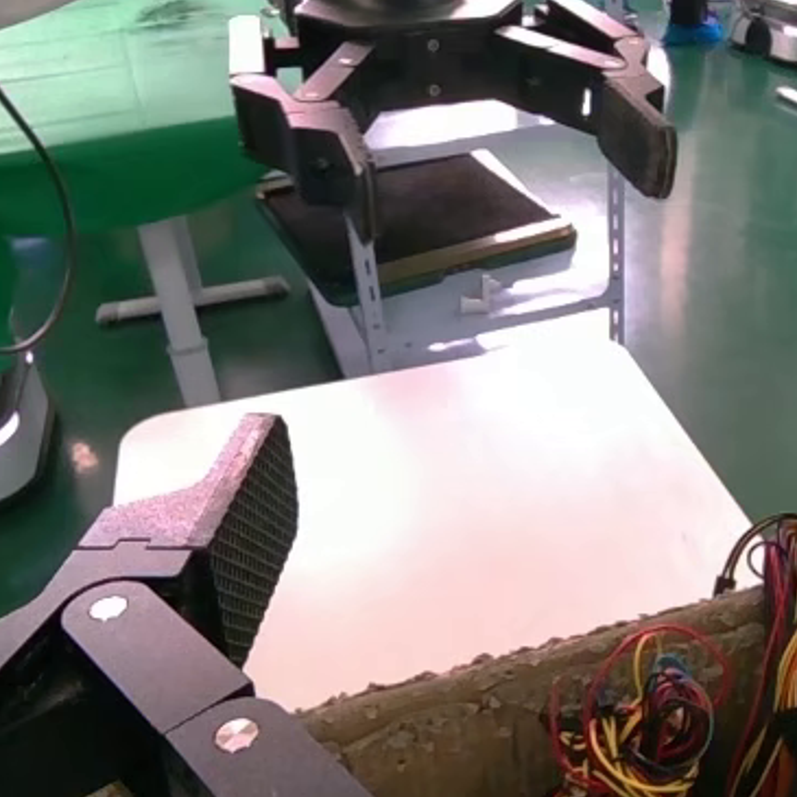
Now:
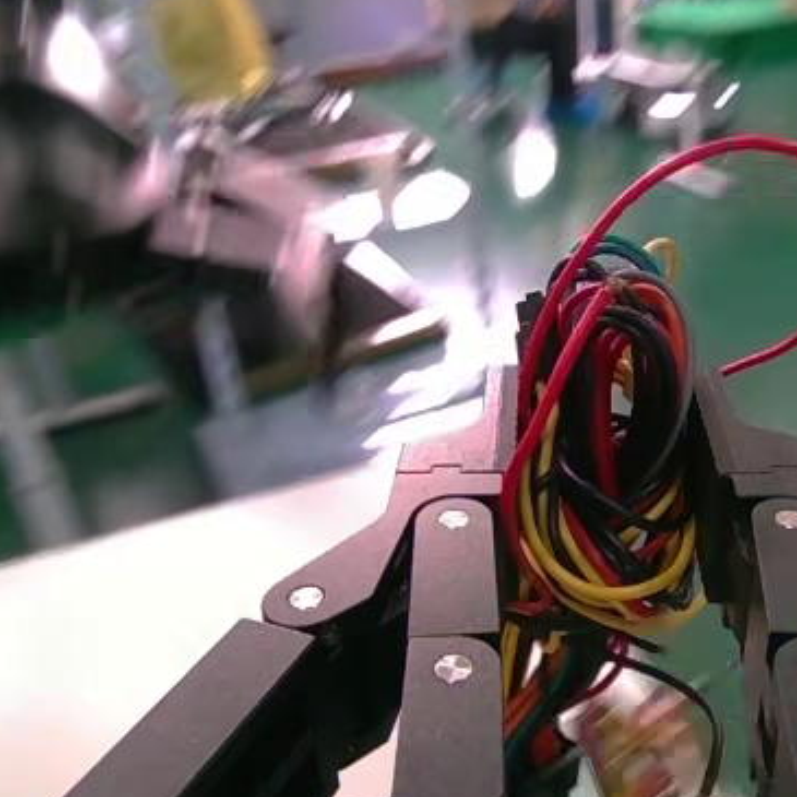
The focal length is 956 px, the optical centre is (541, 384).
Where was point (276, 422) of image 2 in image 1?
[403, 313]
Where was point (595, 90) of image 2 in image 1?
[722, 11]
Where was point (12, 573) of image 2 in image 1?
[190, 414]
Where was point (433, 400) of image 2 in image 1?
[554, 304]
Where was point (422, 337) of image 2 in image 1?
[547, 242]
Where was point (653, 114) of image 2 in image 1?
[789, 33]
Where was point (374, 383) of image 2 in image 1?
[495, 284]
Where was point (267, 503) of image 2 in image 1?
[417, 374]
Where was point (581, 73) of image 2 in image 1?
out of view
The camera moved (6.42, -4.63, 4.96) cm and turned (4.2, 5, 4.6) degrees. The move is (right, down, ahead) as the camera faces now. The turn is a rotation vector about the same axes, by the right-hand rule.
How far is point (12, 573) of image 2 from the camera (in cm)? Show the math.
Match in image 1: (190, 414)
Lens distortion: small
Corrected for the turn = (190, 414) rotated by (-4.2, -5, -4.6) degrees = (96, 520)
Disparity in x = 96 - 12 = 84 px
Pixels from centre = 96 - 541 = -445 px
Depth = (focal length * move right - pixels from centre * move ahead) / disparity = (956 * 6.42 - (-445) * 4.96) / 84 = (6137.52 - (-2207.2)) / 84 = 8344.72 / 84 = 99.3 cm
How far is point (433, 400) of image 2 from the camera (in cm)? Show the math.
Match in image 1: (554, 304)
Lens distortion: small
Corrected for the turn = (554, 304) rotated by (-4.2, -5, -4.6) degrees = (467, 377)
Disparity in x = 467 - 433 = 34 px
Pixels from centre = 467 - 541 = -74 px
Depth = (focal length * move right - pixels from centre * move ahead) / disparity = (956 * 6.42 - (-74) * 4.96) / 34 = (6137.52 - (-367.04)) / 34 = 6504.56 / 34 = 191.3 cm
